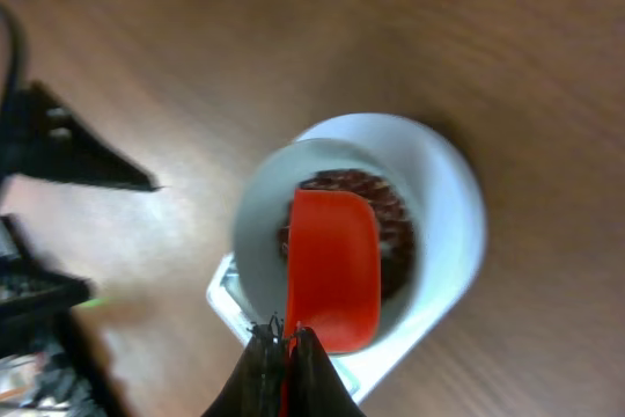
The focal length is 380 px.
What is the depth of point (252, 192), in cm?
23.7
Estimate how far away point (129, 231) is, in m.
0.43
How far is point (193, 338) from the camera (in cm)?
37.9
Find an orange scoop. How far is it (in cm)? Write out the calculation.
Position in the image: (333, 302)
Edges: (330, 351), (338, 191)
Span in the image = sqrt((338 - 330)^2 + (351 - 191)^2) = 160 px
True span: about 5.1 cm
Distance = focal length * true span / span in the image = 380 * 5.1 / 160 = 12.1 cm
